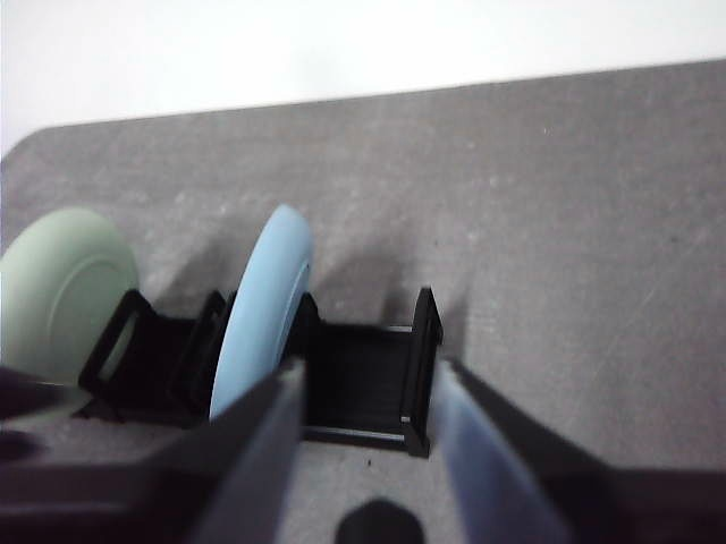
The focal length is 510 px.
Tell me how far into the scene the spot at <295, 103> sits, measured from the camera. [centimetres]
~77.7 cm

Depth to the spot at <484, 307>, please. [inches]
~19.2 in

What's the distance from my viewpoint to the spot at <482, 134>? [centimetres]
~63.5 cm

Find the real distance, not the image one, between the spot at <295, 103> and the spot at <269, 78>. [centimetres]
~5.1 cm

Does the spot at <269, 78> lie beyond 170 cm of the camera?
no

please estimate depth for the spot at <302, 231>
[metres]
~0.368 m

